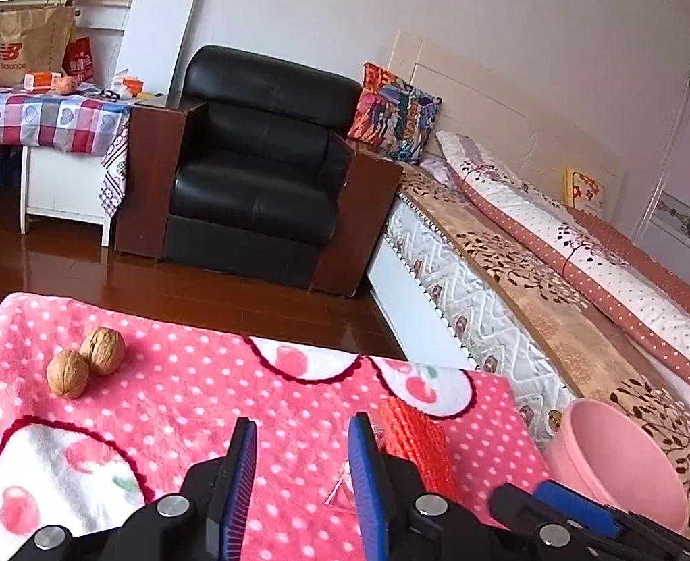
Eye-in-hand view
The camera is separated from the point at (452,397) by 403 millimetres.
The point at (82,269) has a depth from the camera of 1187 millimetres.
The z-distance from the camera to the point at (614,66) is 1983 millimetres.
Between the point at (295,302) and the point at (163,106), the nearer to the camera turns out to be the point at (163,106).
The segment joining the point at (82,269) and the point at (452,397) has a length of 1265 millimetres.
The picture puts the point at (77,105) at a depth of 1042 millimetres.
